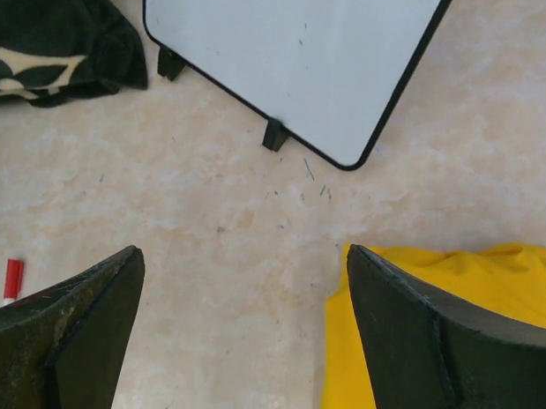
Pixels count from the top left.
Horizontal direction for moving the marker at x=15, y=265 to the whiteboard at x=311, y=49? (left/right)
right
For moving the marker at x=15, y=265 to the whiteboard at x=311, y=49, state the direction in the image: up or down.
up
